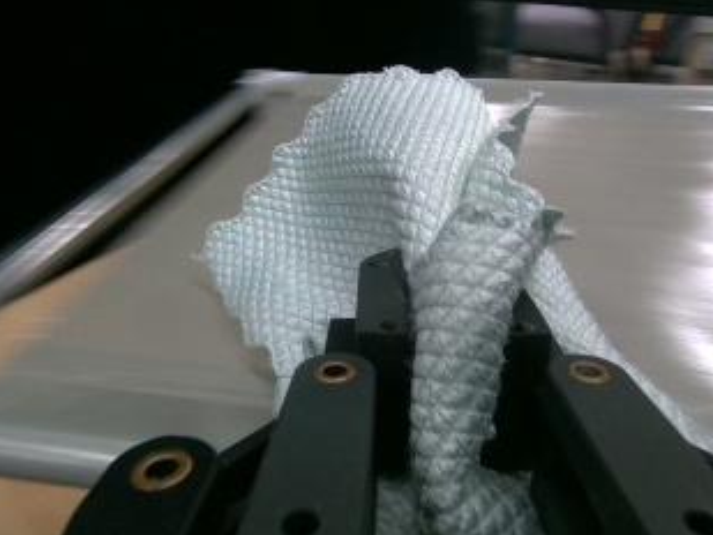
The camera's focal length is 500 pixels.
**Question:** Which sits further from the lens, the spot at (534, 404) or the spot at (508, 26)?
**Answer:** I think the spot at (508, 26).

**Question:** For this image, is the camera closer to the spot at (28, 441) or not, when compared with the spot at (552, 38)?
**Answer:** yes

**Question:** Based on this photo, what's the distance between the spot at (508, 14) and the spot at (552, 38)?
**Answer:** I get 1.46 m.

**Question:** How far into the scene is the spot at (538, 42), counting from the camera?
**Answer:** Around 3.01 m.

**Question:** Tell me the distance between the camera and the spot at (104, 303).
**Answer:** Looks like 0.45 m.

